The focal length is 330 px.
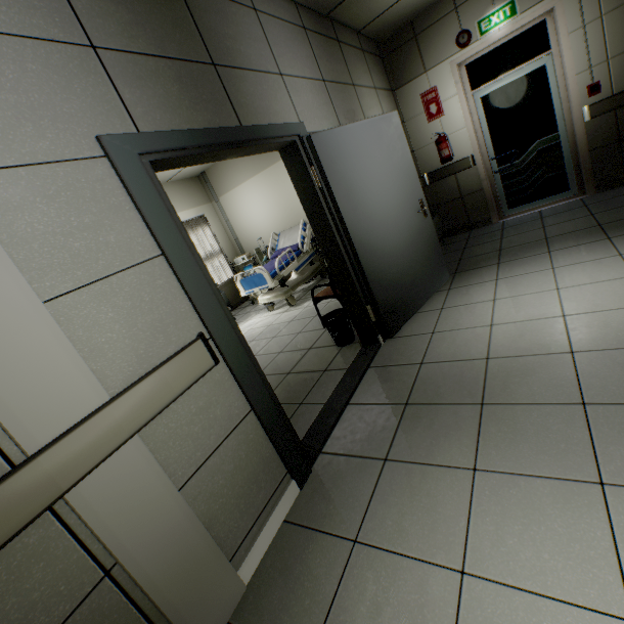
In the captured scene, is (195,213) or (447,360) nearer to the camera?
(447,360)

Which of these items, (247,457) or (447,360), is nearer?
(247,457)

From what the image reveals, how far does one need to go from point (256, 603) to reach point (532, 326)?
256 cm

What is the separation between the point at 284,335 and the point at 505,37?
519 centimetres

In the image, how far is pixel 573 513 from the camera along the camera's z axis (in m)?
1.36

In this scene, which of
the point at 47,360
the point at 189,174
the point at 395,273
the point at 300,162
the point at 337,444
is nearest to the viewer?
the point at 47,360

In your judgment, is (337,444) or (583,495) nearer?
(583,495)

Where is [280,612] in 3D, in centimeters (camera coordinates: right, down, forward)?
(-14, 135, 149)

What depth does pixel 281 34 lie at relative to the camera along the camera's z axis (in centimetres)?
285

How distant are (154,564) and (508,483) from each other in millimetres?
1607

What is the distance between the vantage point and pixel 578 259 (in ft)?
10.6

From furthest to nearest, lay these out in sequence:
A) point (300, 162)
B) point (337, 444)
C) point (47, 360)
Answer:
point (300, 162) > point (337, 444) > point (47, 360)

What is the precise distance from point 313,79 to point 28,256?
3054 mm

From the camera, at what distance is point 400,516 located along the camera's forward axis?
165cm

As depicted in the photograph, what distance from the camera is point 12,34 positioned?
4.17 feet

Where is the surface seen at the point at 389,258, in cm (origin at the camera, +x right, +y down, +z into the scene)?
(79, -55, 334)

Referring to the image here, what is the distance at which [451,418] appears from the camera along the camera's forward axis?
2.08 m

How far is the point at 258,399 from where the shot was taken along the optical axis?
1.92 meters

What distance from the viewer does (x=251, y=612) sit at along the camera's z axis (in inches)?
60.6

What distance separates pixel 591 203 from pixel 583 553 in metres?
4.91

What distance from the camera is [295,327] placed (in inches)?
196

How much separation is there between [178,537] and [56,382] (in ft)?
2.76

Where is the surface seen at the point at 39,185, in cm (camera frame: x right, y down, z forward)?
(-106, -49, 126)
